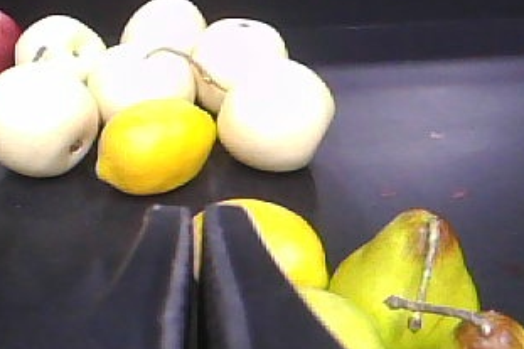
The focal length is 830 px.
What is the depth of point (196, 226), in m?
0.424
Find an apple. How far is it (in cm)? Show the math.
Position in the image: (37, 118)
Edge pixels: (13, 168), (63, 69)
Apparent size = sqrt((63 - 13)^2 + (168 - 69)^2) = 111 px
Real size: about 8.0 cm
Distance from the camera = focal length * real size / apparent size = 830 * 8.0 / 111 = 59.8 cm
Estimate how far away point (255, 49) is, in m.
0.657
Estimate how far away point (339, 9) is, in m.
0.831
